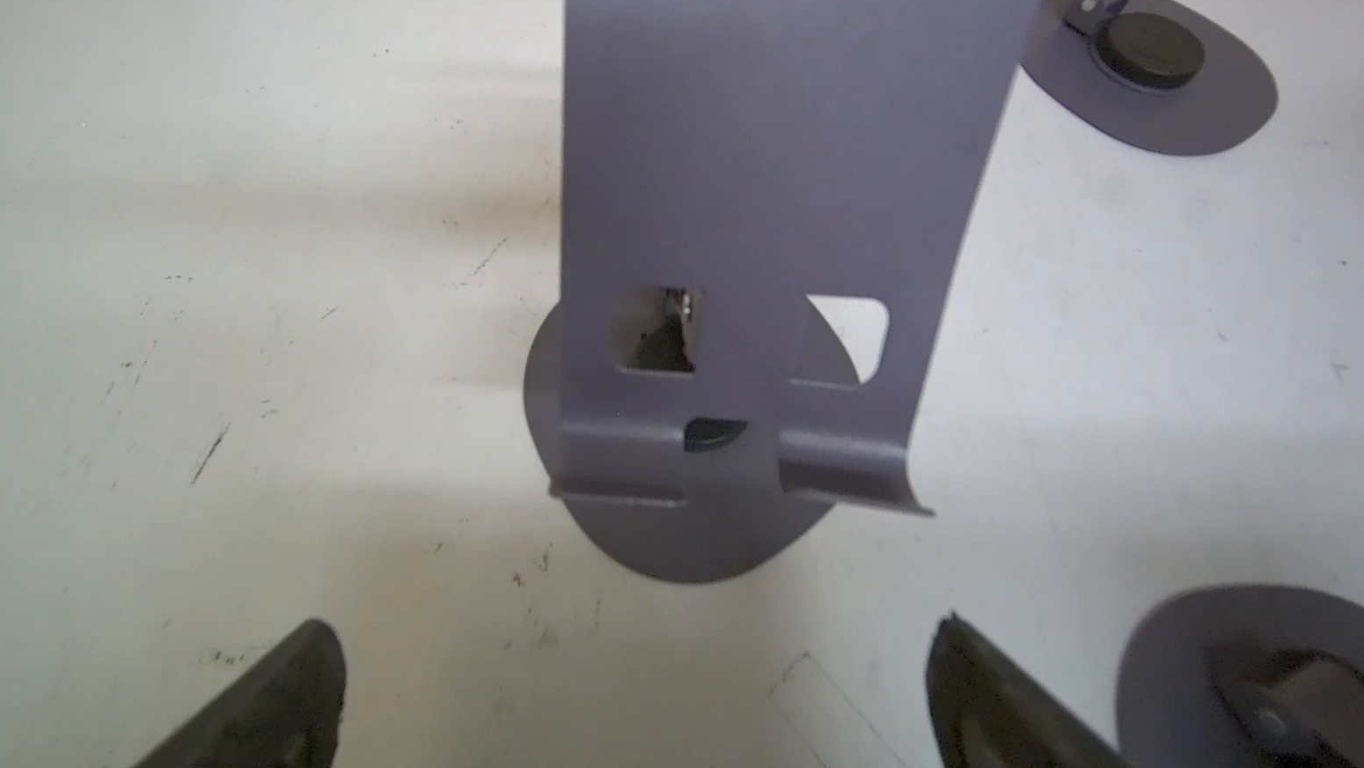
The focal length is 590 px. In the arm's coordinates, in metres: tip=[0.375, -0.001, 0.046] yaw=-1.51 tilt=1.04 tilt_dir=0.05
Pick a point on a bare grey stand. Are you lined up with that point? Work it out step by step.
Bare grey stand: at (783, 157)
Going straight down, the gripper lands at: (630, 674)
Gap right in the picture: about 0.019 m
Gap up in the picture: about 0.049 m
Picture right, in the arm's axes = (cos(yaw), sin(yaw)) = (cos(-1.51), sin(-1.51)) = (0.061, -0.998)
Picture up, in the arm's axes = (-sin(yaw), cos(yaw)) = (0.998, 0.061)
Move = gap right * picture right + gap up * picture up = 0.019 * (0.061, -0.998) + 0.049 * (0.998, 0.061) = (0.050, -0.016) m
Target = tip + move = (0.375, -0.001) + (0.050, -0.016) = (0.425, -0.017) m
Distance to move = sqrt(0.050^2 + (-0.016)^2) = 0.052 m
Lined up (within 0.02 m)? 0.052 >= 0.02, so no
